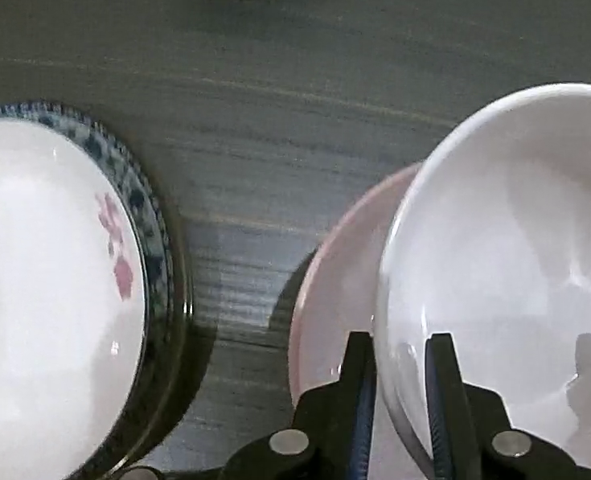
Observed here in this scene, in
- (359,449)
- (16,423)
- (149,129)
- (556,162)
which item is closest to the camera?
(359,449)

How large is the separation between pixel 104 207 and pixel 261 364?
0.099 metres

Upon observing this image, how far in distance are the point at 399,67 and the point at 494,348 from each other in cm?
17.4

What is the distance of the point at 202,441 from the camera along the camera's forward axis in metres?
0.209

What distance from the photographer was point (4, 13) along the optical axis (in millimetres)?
255

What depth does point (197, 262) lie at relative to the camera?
0.229 metres

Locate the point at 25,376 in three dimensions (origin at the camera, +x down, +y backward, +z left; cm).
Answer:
(6.3, -20.2, 13.0)

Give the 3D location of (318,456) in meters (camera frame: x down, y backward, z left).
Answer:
(0.038, -0.082, -0.003)

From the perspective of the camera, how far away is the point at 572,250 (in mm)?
142

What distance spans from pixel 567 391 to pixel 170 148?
0.207 metres

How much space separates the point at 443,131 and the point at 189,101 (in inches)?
5.33

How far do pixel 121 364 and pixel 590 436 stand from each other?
0.622 feet

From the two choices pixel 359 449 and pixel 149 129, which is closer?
pixel 359 449

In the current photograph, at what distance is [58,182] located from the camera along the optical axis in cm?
21.1

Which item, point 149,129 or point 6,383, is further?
point 149,129

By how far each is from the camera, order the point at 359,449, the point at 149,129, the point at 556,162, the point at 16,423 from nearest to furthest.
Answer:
the point at 359,449, the point at 556,162, the point at 16,423, the point at 149,129

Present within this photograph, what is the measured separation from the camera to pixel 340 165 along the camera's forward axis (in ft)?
0.800

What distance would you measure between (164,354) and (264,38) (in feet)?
0.563

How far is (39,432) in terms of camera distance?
0.195m

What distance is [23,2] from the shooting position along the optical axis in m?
0.257

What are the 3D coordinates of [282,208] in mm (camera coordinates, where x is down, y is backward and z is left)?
(-15, -237, 6)

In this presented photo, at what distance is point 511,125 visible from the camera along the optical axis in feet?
0.383

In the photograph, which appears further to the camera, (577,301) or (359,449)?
(577,301)
